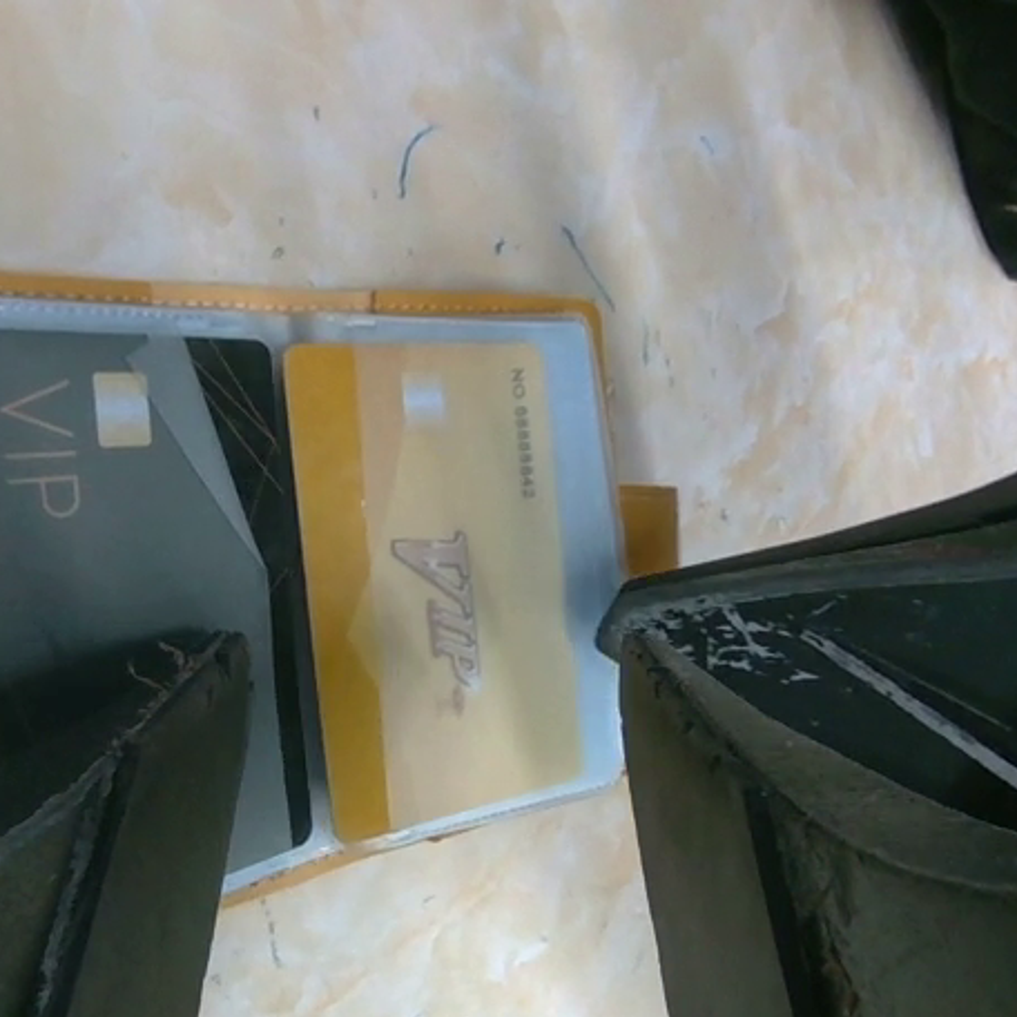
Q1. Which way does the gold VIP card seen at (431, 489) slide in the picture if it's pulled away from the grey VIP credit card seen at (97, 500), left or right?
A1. Right

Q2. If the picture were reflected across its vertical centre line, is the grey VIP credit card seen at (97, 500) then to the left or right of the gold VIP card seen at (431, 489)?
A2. Right

